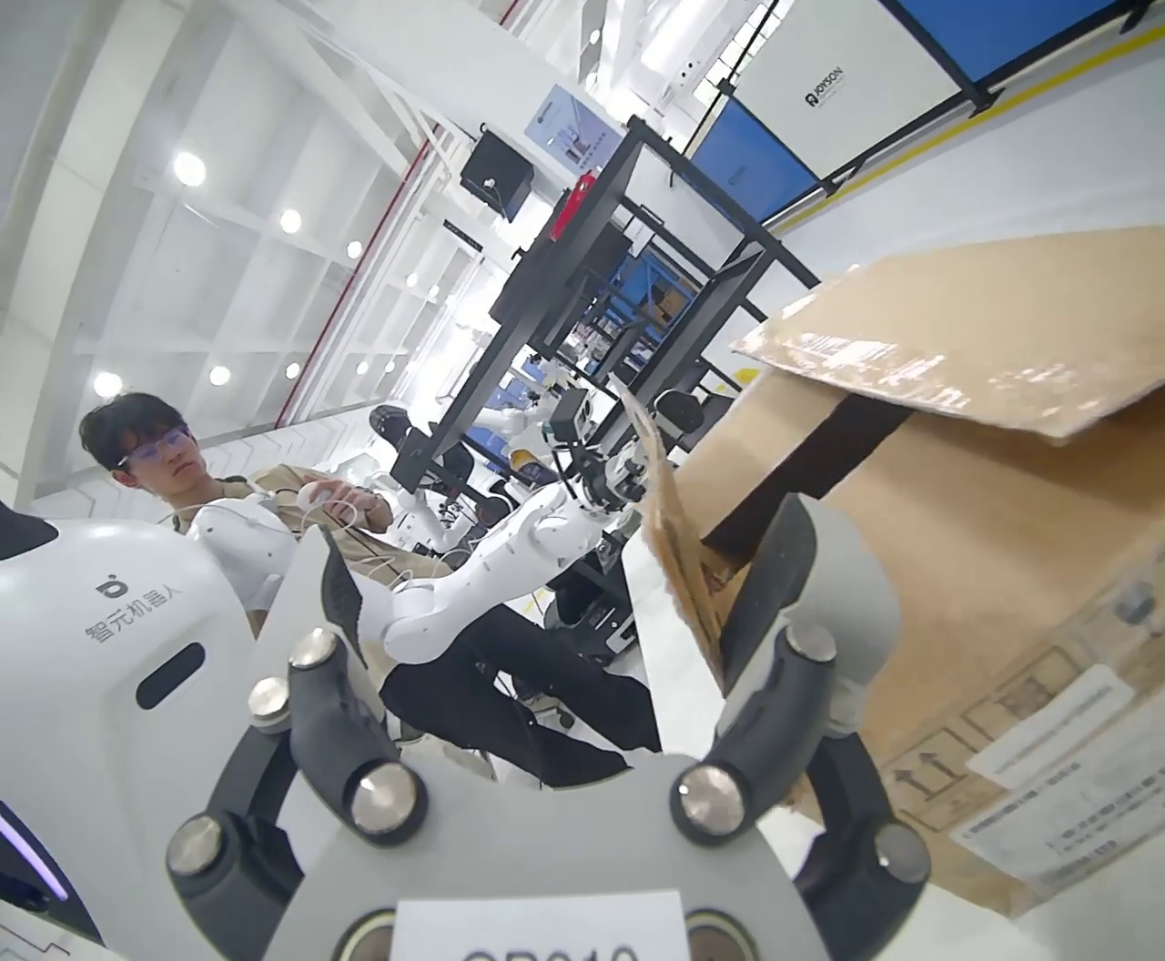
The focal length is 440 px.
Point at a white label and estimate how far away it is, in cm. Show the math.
Position in the image: (601, 925)
Opposite edges: (395, 925), (684, 925)
Size in the image = 684 − 395 = 289 px
Real size ≈ 3.2 cm
Depth = focal length × real size ÷ size in the image = 440 × 3.2 ÷ 289 = 4.9 cm
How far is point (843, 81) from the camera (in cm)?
227.5
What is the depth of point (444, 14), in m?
3.22
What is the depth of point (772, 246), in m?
0.84
